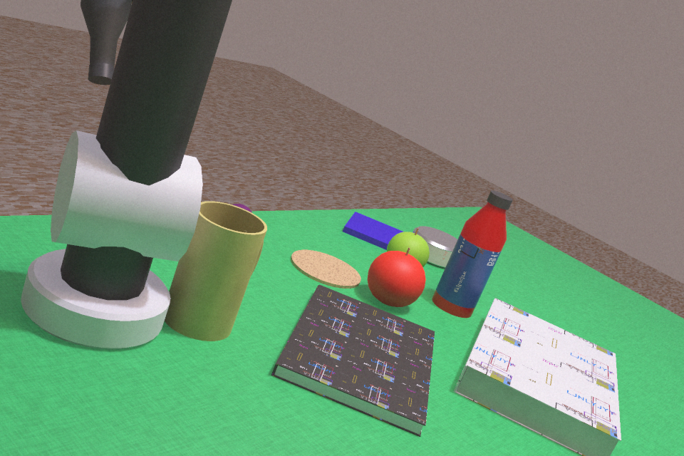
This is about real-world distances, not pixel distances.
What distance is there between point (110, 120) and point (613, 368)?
66.3cm

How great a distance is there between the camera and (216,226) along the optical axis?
68.4cm

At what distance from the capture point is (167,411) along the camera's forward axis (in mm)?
603

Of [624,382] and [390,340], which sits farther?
[624,382]

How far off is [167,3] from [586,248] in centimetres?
467.5

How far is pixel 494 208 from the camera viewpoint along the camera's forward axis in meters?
0.976

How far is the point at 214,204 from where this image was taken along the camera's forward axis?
2.417 feet

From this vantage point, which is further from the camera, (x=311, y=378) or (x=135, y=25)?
(x=311, y=378)

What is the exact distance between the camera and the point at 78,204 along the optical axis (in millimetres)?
601

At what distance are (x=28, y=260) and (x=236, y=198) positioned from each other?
2.669 metres

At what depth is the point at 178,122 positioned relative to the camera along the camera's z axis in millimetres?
615

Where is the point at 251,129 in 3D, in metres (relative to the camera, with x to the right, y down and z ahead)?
(-0.548, -0.600, 4.675)

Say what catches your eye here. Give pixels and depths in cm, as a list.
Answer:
- bottle [473,258]: 98.2 cm
- tile [370,230]: 118.2 cm

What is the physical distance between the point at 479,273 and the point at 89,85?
3.749 meters

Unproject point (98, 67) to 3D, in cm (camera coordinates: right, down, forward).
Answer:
(-29.1, -19.2, 92.1)

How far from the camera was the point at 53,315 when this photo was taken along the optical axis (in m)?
0.633

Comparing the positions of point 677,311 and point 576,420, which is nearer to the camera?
point 576,420

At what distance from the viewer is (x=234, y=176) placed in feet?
12.098
